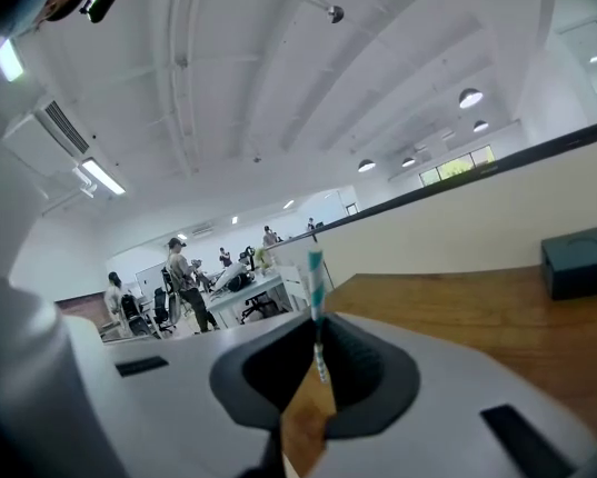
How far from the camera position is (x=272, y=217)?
5456mm

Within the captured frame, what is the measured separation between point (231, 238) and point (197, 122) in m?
3.44

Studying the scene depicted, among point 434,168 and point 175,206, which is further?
point 434,168

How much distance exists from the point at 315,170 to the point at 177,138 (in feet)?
12.05

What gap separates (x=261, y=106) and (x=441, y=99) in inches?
193.83

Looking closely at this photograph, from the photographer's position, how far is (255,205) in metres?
4.25

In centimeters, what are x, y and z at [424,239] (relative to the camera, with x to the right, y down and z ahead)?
(41.5, 0.7, 46.6)

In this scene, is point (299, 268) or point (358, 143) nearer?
point (299, 268)

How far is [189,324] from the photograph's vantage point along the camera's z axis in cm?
351.6

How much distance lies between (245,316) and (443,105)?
735.5 cm

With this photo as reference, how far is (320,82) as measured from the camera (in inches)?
100.26

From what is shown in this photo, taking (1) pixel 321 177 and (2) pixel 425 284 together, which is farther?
(1) pixel 321 177

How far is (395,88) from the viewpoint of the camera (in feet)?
8.80

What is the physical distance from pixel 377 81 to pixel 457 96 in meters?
2.78

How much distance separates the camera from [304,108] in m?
3.19

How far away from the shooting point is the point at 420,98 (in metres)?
2.90

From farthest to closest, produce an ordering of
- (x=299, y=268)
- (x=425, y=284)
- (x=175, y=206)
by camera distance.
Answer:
(x=175, y=206)
(x=299, y=268)
(x=425, y=284)

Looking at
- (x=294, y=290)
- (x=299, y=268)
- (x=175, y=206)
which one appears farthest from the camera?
(x=175, y=206)

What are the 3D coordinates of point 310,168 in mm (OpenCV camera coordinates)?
(341, -2153, 4849)

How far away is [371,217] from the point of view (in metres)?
0.63

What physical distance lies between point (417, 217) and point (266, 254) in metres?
1.96

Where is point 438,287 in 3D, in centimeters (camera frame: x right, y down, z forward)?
(40.6, 15.1, 38.6)

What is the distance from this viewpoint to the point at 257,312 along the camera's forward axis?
9.289 ft
